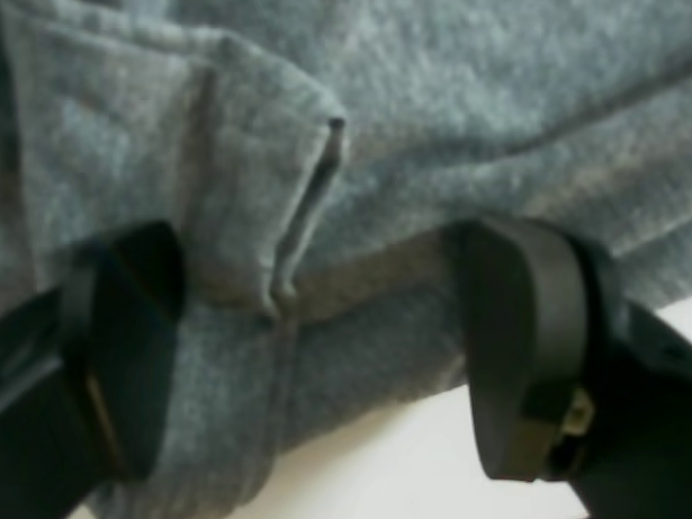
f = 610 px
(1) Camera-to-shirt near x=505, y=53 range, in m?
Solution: Its depth is about 0.118 m.
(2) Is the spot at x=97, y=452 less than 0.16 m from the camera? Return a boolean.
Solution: True
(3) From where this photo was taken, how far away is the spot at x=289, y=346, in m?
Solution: Around 0.116 m.
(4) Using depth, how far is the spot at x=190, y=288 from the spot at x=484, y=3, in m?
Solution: Roughly 0.075 m.
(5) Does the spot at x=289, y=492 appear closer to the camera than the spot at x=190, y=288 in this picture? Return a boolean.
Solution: False
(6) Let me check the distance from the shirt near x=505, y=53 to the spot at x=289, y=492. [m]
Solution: approx 0.107 m
